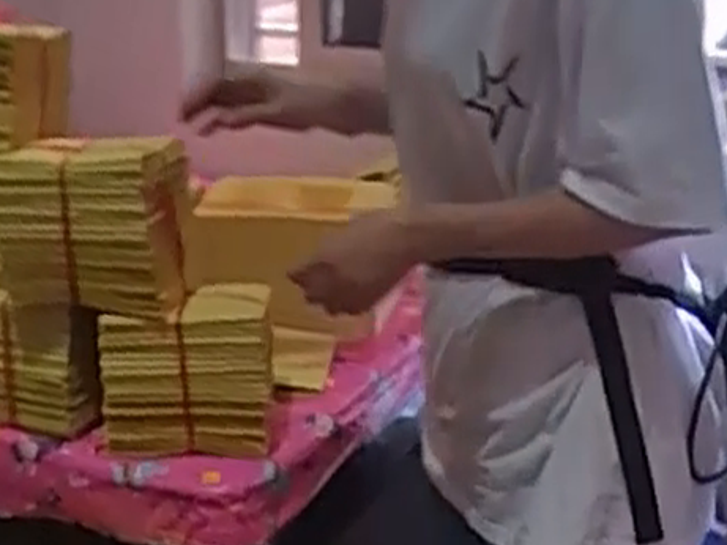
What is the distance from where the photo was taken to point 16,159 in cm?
115.3

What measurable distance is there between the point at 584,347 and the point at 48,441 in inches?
22.07

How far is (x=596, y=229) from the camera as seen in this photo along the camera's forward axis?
38.17 inches

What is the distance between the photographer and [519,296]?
1.082 m

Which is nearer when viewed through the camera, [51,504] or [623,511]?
[623,511]

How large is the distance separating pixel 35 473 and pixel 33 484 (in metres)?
0.013

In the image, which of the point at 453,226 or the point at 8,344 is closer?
the point at 453,226

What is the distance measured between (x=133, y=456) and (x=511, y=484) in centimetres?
38.4

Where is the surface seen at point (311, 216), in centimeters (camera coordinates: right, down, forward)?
(-7.0, -7.5, 158.1)

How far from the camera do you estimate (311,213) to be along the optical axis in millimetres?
1587

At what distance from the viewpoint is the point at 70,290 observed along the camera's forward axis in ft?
3.862

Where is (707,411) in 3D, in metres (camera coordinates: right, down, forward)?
(0.310, 0.126, 1.098)

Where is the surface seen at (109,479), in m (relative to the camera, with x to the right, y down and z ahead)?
(-0.258, 0.211, 1.196)

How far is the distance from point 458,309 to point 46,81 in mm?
480

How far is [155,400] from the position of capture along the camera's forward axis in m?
1.212

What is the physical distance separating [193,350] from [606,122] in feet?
1.622

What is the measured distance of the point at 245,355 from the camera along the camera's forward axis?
1190 mm

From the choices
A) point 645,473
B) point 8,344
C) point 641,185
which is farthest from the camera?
point 8,344

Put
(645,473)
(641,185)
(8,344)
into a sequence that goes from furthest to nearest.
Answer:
(8,344), (645,473), (641,185)

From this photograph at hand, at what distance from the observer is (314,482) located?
127.2 cm

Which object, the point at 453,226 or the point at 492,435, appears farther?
the point at 492,435

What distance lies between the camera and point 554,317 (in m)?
1.049

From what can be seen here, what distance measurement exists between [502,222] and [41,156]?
1.479 feet
